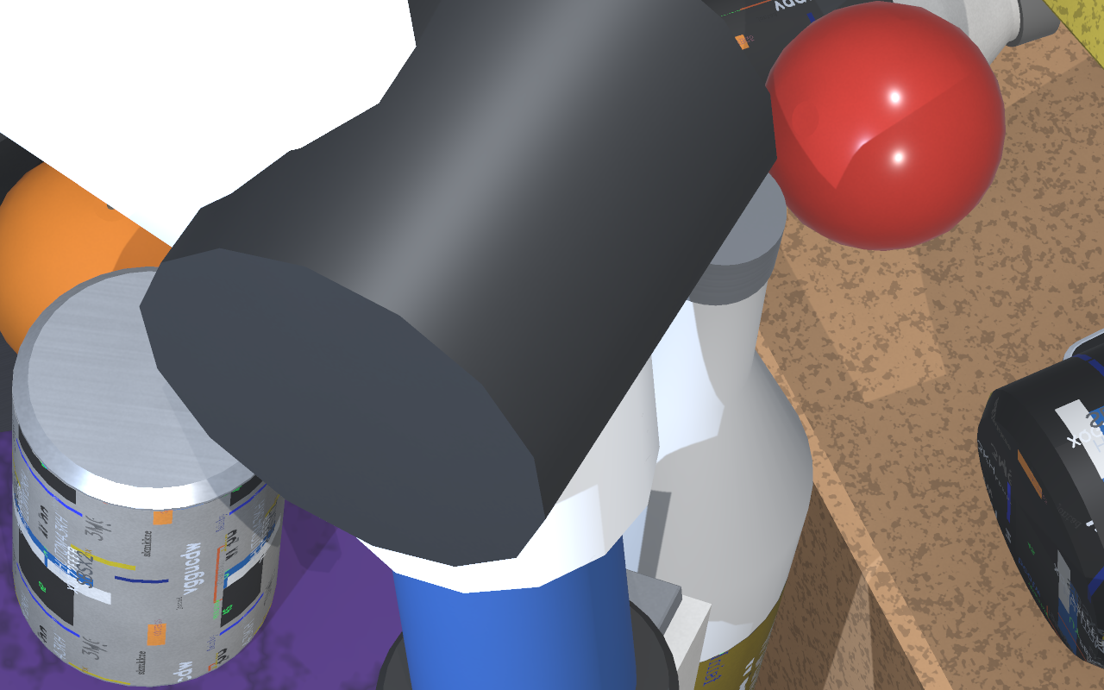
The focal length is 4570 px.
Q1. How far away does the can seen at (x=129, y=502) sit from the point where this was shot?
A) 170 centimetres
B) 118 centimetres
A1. B

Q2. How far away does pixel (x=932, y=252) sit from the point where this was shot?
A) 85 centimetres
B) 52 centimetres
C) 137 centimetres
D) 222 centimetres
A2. C

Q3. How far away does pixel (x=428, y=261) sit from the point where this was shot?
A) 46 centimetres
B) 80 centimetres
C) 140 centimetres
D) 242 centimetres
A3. B

